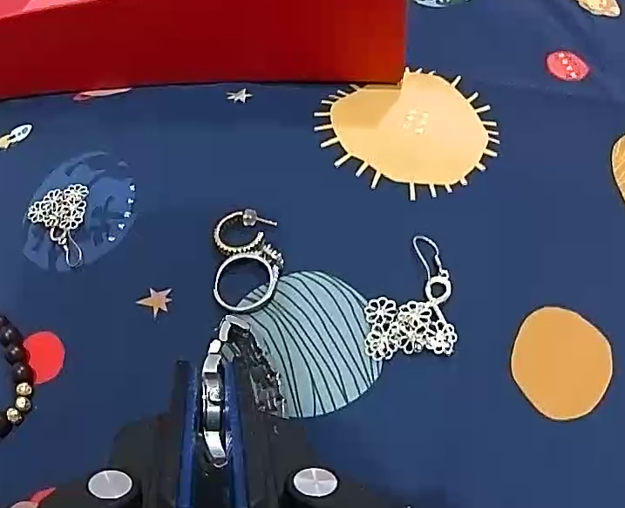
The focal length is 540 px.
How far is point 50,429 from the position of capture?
0.15 meters

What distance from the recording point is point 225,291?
171 mm

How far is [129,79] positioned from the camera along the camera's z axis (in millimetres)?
222

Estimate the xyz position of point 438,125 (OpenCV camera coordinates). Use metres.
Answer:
(0.050, -0.049, 0.201)

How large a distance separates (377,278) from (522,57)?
13.4 centimetres

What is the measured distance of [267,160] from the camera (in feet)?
0.65

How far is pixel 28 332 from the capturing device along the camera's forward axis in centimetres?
16.6

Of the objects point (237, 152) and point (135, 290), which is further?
point (237, 152)

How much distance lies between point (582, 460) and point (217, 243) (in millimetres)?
134

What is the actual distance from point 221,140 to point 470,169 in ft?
0.31

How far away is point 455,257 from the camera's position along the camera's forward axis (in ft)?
0.56

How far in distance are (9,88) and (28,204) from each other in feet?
0.25

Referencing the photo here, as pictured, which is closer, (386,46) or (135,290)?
(135,290)

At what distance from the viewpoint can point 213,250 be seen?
180 mm

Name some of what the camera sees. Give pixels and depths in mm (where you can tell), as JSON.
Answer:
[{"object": "flower drop earring", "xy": [415, 323], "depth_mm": 159}, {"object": "silver ring", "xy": [241, 284]}, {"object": "hoop earring", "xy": [241, 227]}]

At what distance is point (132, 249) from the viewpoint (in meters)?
0.18

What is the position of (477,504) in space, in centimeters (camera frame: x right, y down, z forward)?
(4.7, 6.6, 13.0)

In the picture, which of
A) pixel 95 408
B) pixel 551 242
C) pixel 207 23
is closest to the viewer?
pixel 95 408
